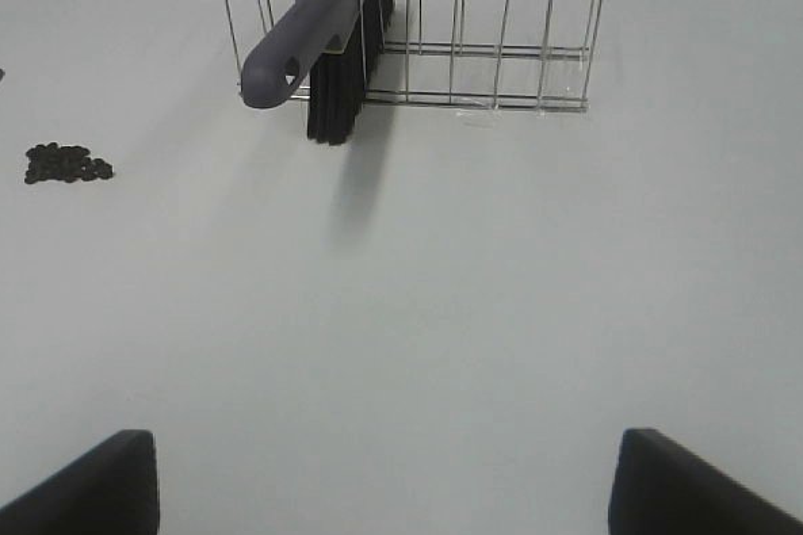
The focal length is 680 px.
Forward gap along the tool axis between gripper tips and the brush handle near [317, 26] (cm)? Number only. 37.1
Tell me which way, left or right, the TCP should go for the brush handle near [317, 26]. left
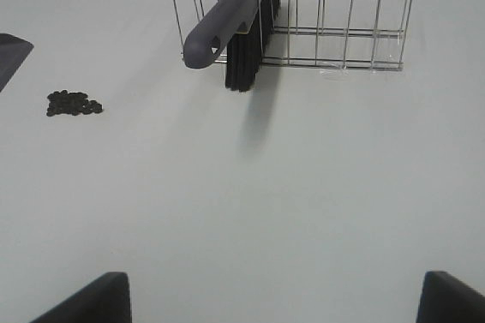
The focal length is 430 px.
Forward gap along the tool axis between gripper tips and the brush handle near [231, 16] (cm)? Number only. 37.0
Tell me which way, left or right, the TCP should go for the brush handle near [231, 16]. left
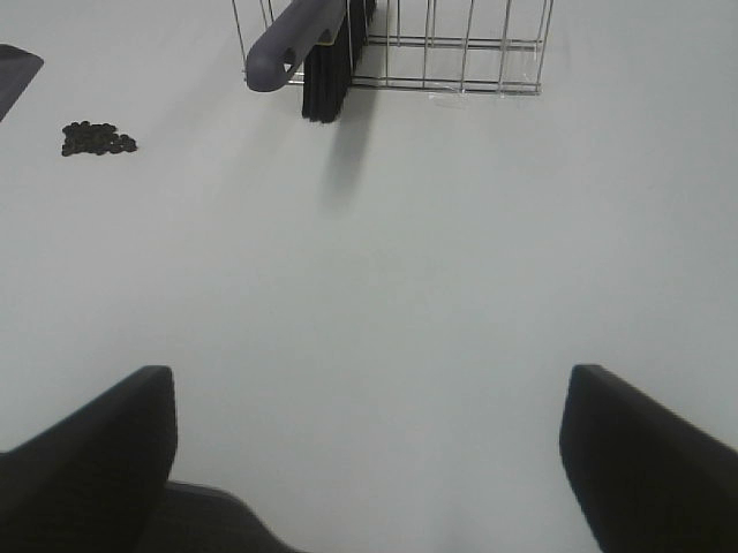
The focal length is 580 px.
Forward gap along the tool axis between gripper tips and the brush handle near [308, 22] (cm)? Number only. 36.5
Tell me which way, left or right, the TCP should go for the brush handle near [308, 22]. left
